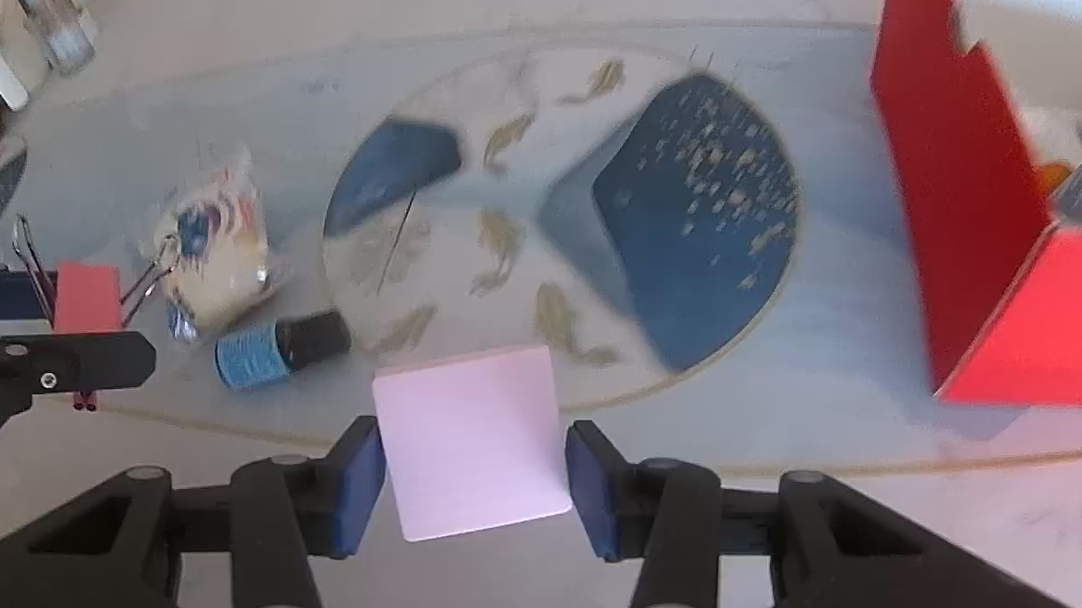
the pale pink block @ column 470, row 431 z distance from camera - 139 mm
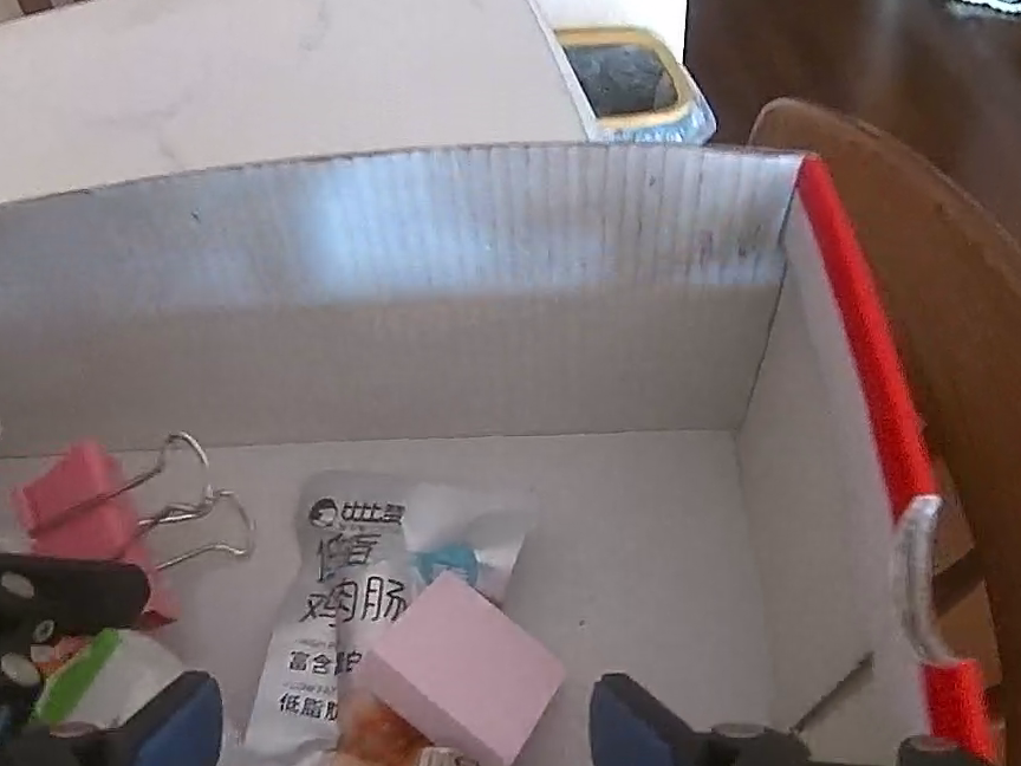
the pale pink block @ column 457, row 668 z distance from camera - 203 mm
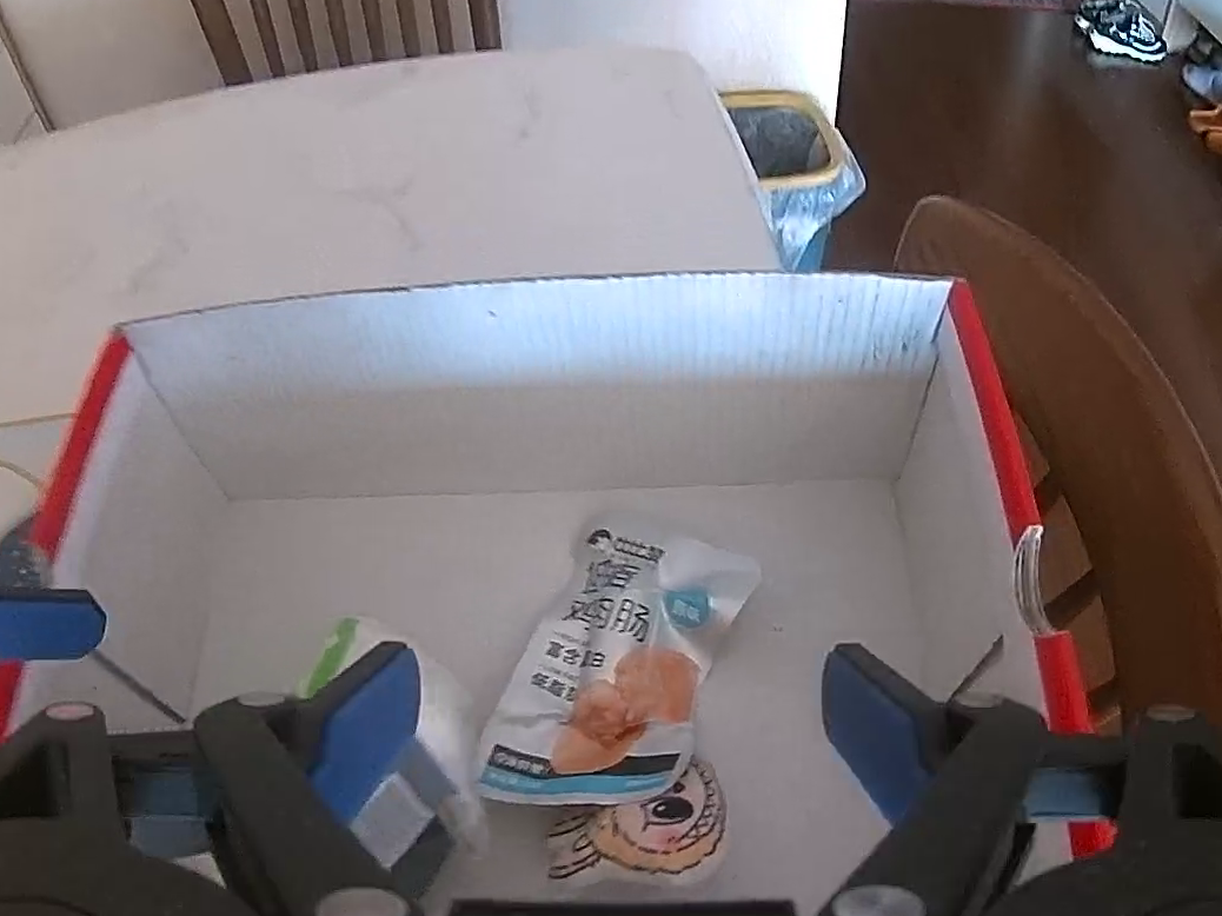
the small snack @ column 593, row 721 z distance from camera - 269 mm
